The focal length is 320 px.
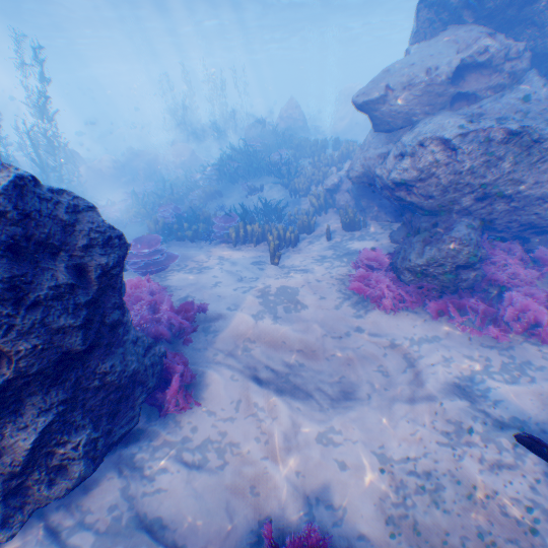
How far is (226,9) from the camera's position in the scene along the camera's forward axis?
29817 mm

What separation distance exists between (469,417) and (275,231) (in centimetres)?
674

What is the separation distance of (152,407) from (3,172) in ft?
12.7

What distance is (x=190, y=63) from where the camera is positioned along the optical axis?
57.9 m

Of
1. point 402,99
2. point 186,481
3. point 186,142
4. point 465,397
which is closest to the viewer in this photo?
point 186,481

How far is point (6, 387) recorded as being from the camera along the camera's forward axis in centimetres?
323

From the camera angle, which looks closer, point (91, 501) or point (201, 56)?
point (91, 501)

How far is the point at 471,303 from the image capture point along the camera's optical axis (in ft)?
22.7

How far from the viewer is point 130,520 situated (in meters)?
4.09

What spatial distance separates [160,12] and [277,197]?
27.5 meters

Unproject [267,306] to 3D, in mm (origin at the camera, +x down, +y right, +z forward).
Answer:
(741, -167, 7372)

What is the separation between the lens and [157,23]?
106 ft

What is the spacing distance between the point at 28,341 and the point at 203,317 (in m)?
3.93

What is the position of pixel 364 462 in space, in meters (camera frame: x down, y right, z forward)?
(2.68, 1.28, 4.74)

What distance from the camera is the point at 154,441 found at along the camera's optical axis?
191 inches

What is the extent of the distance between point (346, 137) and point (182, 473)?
27.0 meters

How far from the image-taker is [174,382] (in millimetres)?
5108

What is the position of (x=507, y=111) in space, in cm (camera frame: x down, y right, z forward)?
(-377, 539, 757)

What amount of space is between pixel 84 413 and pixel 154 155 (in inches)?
895

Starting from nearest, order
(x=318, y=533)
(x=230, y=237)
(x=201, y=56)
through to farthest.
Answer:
(x=318, y=533) → (x=230, y=237) → (x=201, y=56)

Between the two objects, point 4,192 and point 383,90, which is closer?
point 4,192

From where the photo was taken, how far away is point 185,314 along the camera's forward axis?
6.78 m
